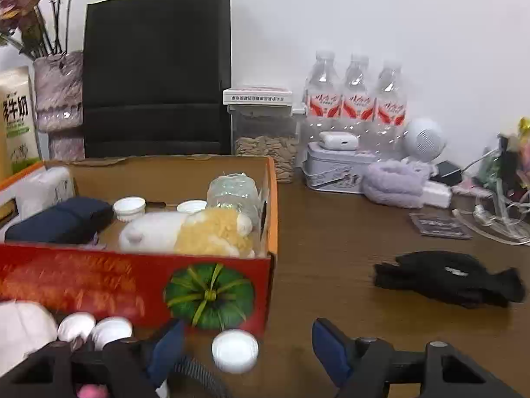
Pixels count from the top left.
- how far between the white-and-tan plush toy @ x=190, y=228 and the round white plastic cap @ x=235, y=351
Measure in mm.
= 102
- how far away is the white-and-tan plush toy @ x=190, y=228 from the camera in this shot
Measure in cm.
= 24.9
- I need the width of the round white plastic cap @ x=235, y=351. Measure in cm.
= 3.1
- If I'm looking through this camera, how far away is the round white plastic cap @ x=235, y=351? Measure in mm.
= 200
